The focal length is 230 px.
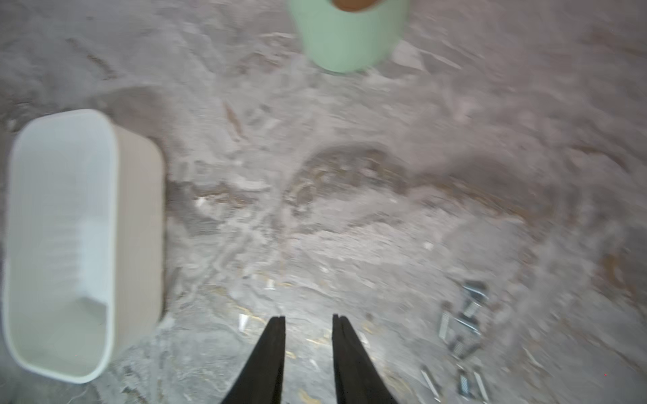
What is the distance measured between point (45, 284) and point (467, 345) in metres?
0.460

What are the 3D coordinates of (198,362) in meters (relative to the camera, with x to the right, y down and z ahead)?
(-0.126, 0.172, 0.255)

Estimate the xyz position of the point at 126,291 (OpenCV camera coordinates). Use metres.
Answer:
(-0.180, 0.084, 0.221)

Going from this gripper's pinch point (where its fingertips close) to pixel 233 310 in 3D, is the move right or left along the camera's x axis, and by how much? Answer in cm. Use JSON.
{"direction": "left", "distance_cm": 8.4}

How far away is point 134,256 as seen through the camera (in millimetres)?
231

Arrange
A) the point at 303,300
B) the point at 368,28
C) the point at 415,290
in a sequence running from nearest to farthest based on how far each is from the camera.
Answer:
the point at 368,28 < the point at 415,290 < the point at 303,300

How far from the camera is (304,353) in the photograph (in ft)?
0.735

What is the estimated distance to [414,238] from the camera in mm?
202

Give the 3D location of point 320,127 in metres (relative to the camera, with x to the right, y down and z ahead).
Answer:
(0.010, -0.068, 0.231)

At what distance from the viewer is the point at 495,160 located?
7.44 inches

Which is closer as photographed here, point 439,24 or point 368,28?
point 368,28

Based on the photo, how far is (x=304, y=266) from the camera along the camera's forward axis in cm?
22.8

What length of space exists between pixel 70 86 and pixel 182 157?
0.795ft

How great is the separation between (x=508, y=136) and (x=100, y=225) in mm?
470

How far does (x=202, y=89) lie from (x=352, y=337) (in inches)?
11.56

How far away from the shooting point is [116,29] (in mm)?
318

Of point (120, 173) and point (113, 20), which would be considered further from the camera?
point (113, 20)

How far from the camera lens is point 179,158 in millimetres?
276

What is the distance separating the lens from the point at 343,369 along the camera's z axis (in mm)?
66

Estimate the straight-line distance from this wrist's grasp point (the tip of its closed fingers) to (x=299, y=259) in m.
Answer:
0.135

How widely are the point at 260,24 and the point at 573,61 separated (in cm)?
28.7

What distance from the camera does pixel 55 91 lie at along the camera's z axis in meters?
0.348

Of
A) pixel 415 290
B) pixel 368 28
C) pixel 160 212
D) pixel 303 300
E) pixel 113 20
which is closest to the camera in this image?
pixel 368 28

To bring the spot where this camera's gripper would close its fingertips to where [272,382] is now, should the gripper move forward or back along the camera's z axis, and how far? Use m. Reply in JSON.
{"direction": "back", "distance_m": 0.030}

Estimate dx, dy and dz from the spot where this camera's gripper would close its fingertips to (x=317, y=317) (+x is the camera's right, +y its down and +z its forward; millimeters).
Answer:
(7, 58, 127)

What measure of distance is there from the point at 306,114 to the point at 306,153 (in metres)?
0.038
